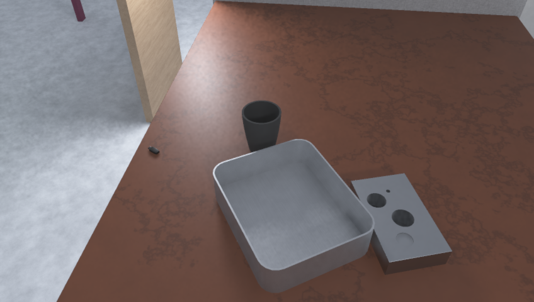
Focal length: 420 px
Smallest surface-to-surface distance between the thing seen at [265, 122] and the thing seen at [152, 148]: 206mm
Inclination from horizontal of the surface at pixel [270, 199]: 0 deg
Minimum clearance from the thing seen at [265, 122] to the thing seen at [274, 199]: 38mm
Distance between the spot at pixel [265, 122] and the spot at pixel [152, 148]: 273mm
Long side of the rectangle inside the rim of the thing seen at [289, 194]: 270mm
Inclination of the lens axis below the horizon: 42 deg
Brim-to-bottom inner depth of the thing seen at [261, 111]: 98mm
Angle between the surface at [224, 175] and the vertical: 0 deg
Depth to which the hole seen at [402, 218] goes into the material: 37mm
